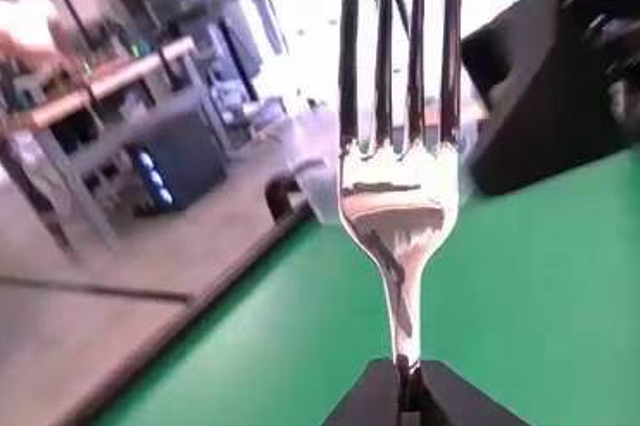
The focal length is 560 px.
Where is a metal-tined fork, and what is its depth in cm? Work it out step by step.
Pixel: (399, 183)
Endpoints: (338, 181), (458, 181)
Span in pixels = 458 - 338 = 120 px
Real span ~ 2.2 cm
Distance from the camera = focal length * real span / span in pixels = 560 * 2.2 / 120 = 10.3 cm
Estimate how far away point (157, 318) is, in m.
2.433
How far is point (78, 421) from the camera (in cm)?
49.4
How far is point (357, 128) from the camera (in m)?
0.103
